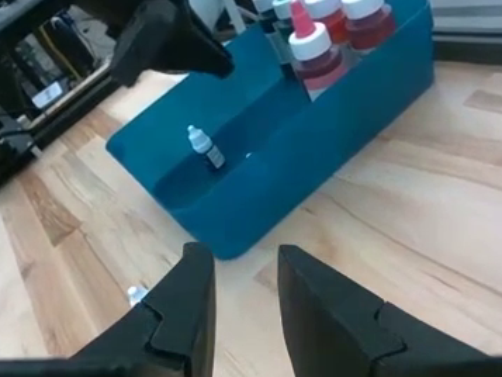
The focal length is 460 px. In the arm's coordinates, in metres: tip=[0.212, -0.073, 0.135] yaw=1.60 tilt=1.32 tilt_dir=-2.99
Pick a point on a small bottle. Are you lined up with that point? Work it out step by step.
Small bottle: at (198, 139)
Going straight down, the gripper lands: below the image
Offset right in the image ≈ -0.074 m
Offset up in the image ≈ 0.280 m
Image right, in the arm's axes = (cos(yaw), sin(yaw)) = (cos(1.60), sin(1.60)) = (-0.029, 1.000)
Image up, in the arm's axes = (-sin(yaw), cos(yaw)) = (-1.000, -0.029)
Move = offset right · image right + offset up · image up = -0.074 · (-0.029, 1.000) + 0.280 · (-1.000, -0.029) = (-0.278, -0.082) m
Target = tip + move = (0.212, -0.073) + (-0.278, -0.082) = (-0.066, -0.155) m
Distance to move = √((-0.278)² + (-0.082)²) = 0.290 m
Lined up (within 0.02 m)? 0.290 ≥ 0.02, so no
